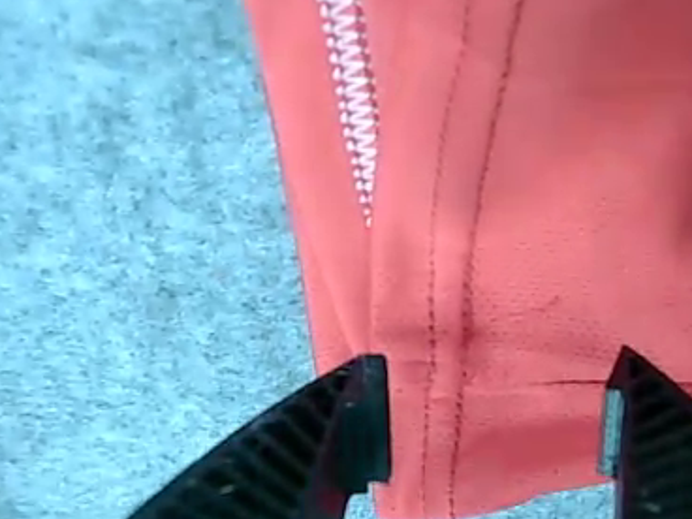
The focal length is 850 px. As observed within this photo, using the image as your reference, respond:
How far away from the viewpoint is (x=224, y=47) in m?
0.14

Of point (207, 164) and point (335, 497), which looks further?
point (207, 164)

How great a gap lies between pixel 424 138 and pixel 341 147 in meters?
0.01

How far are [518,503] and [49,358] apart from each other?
104 millimetres

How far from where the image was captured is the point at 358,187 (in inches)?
5.58

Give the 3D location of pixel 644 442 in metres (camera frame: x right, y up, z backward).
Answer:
(0.036, -0.022, -0.103)

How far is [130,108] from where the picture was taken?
0.14 metres

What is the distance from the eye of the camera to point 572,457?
17.6cm

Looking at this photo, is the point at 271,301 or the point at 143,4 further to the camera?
the point at 271,301

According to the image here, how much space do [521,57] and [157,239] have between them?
74mm

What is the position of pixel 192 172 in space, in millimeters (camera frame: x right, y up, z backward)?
(-26, 15, -150)

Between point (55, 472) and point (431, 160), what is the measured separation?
12.2 cm

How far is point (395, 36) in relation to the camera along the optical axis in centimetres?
12.6

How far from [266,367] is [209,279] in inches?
0.99

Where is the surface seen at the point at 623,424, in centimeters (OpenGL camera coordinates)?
(3.6, -2.1, -10.9)

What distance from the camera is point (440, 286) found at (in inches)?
5.94

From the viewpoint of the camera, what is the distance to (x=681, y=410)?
0.356ft

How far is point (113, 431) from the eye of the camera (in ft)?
0.63

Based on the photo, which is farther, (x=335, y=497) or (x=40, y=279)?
(x=40, y=279)

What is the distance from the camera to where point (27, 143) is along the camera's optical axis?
0.15 meters

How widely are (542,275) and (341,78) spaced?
5.2 cm
